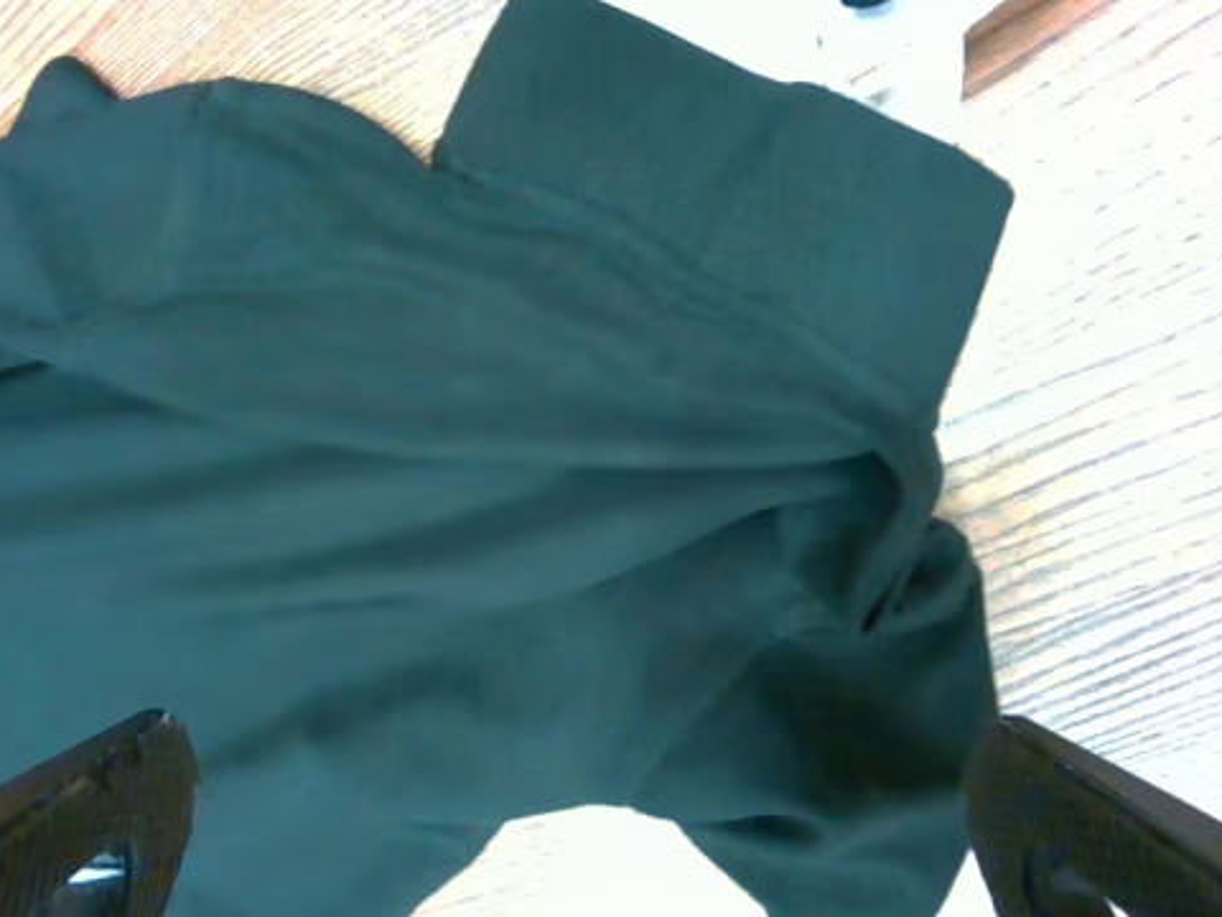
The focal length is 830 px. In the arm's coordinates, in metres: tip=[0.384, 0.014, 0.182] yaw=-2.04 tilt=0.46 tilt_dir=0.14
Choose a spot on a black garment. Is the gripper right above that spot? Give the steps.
Black garment: pixel (400, 462)
Going straight down, the gripper lands at: (736, 531)
Gap right in the image: about -0.119 m
Gap up in the image: about 0.020 m
Image right, in the arm's axes = (cos(yaw), sin(yaw)) = (cos(-2.04), sin(-2.04)) = (-0.452, -0.892)
Image up, in the arm's axes = (-sin(yaw), cos(yaw)) = (0.892, -0.452)
Move = gap right * image right + gap up * image up = -0.119 * (-0.452, -0.892) + 0.020 * (0.892, -0.452) = (0.072, 0.097) m
Goal = tip + move = (0.384, 0.014) + (0.072, 0.097) = (0.456, 0.111) m
Length of the move = sqrt(0.072^2 + 0.097^2) = 0.121 m
Lined up (within 0.02 m)? 0.121 >= 0.02, so no
